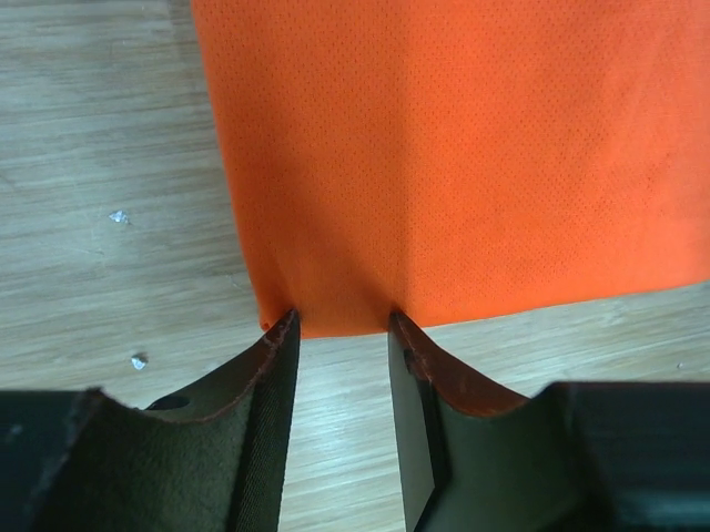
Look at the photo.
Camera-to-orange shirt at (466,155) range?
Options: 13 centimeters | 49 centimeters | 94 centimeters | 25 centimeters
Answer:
13 centimeters
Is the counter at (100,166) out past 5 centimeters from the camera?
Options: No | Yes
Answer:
Yes
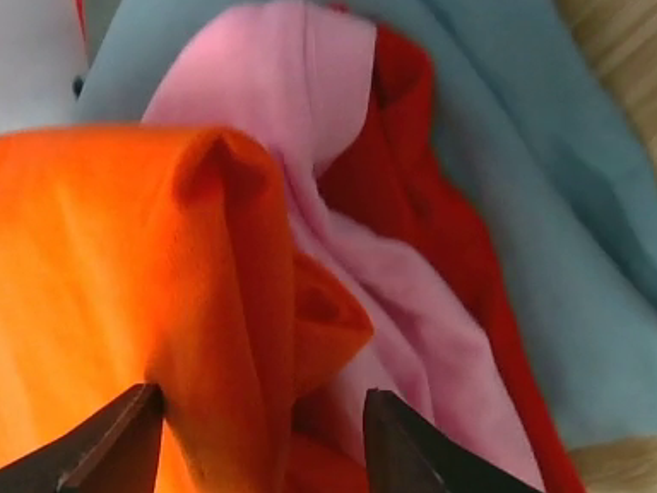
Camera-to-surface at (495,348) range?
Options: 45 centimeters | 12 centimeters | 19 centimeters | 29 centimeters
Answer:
19 centimeters
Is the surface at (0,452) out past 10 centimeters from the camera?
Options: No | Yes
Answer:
Yes
